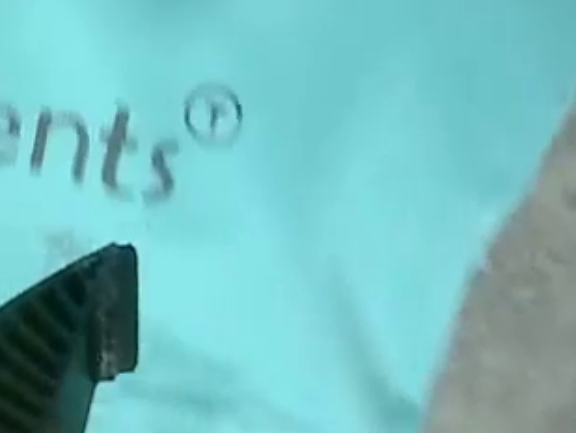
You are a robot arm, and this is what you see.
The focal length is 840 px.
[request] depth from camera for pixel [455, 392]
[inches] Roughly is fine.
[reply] About 9 inches from the camera.
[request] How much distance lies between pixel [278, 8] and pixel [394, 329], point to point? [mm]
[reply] The distance is about 87 millimeters.
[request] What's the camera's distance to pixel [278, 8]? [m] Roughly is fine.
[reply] Pixel [278, 8] sits about 0.18 meters away.
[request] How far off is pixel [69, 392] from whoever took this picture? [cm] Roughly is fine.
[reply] It's about 10 centimeters away.
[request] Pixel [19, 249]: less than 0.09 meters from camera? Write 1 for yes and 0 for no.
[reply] 0
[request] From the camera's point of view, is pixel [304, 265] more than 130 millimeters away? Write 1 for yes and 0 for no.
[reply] 1
